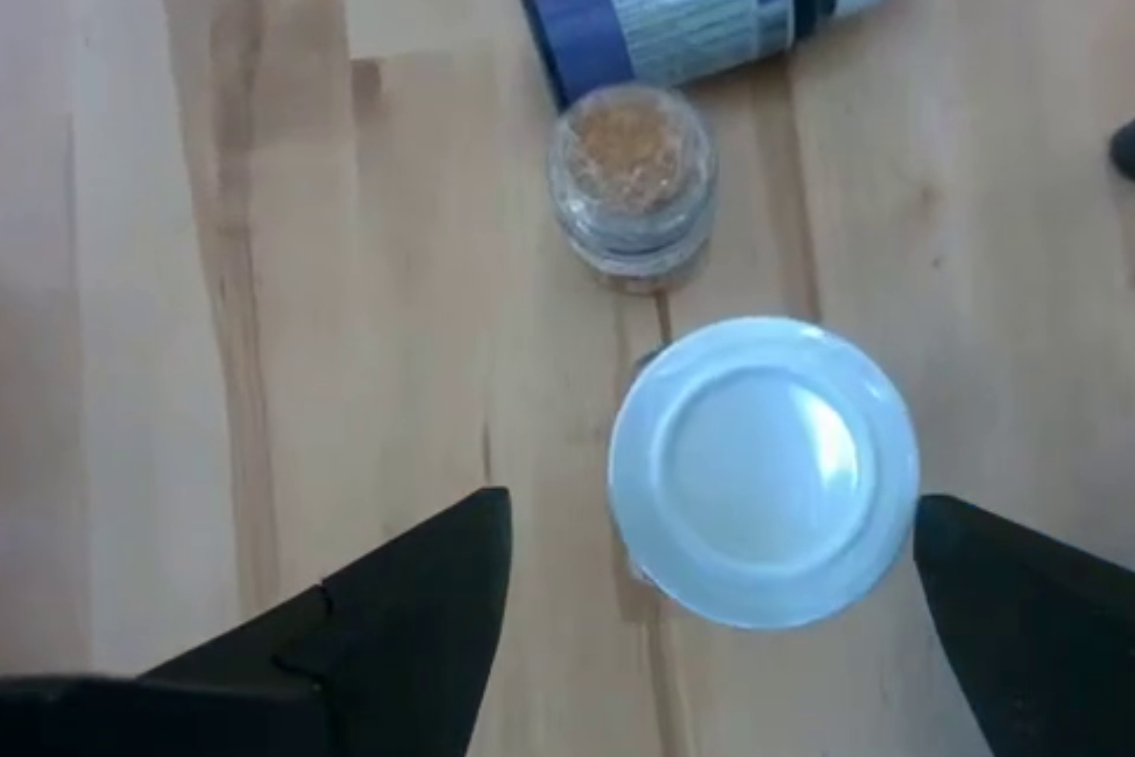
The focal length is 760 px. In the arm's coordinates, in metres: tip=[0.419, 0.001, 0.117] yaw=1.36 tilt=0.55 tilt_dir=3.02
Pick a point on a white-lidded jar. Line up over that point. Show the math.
White-lidded jar: at (762, 470)
Spot straight below the gripper: (716, 522)
Gap right in the image ≈ 0.007 m
Gap up in the image ≈ 0.007 m
Image right, in the arm's axes = (cos(yaw), sin(yaw)) = (cos(1.36), sin(1.36)) = (0.209, 0.978)
Image up, in the arm's axes = (-sin(yaw), cos(yaw)) = (-0.978, 0.209)
Move = gap right × image right + gap up × image up = 0.007 × (0.209, 0.978) + 0.007 × (-0.978, 0.209) = (-0.005, 0.008) m
Goal = tip + move = (0.419, 0.001) + (-0.005, 0.008) = (0.414, 0.009) m
Distance to move = √((-0.005)² + 0.008²) = 0.009 m
Lined up to begin with (within 0.02 m)? 0.009 < 0.02, so yes
